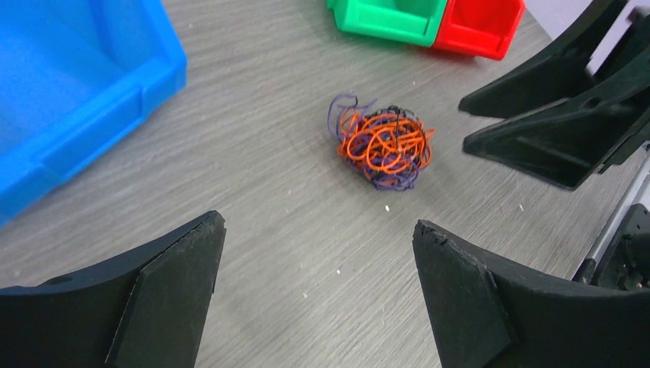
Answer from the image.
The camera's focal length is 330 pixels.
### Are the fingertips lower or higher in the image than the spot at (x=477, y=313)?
higher

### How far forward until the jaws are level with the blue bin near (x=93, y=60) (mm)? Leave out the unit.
162

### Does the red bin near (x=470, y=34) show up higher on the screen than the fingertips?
yes

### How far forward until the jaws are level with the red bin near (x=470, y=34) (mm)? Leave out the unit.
319

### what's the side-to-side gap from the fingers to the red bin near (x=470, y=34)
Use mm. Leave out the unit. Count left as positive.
-183

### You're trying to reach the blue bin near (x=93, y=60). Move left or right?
left

